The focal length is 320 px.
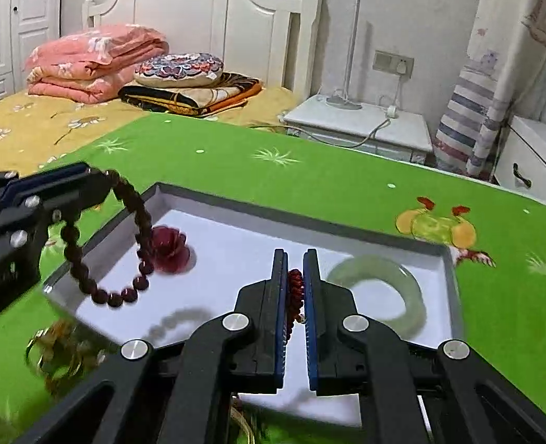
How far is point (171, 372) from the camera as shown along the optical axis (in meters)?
0.071

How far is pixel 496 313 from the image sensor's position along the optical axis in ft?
0.740

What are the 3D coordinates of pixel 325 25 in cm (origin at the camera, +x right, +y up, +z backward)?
(21.4, 82.7, -117.1)

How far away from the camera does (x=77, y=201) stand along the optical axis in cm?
13.2

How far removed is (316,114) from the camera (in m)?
1.114

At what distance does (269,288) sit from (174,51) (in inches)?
66.75

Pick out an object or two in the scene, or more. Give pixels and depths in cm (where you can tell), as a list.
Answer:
- jade bangle (383, 290)
- grey tray (446, 254): 25.0 cm
- green bed cover (526, 306): 22.8 cm

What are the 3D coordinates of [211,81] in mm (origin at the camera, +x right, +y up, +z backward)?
(-239, 527, -1124)

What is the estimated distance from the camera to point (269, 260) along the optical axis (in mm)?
275

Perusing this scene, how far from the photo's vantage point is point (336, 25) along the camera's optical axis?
1.154 m

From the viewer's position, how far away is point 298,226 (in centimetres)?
28.7

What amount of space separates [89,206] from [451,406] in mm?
166

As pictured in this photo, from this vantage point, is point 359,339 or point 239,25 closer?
point 359,339

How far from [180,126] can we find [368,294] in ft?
1.386

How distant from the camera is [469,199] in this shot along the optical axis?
0.380 metres

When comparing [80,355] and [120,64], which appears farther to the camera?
[120,64]

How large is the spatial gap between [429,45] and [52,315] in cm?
141.9

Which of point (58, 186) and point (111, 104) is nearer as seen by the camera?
point (58, 186)
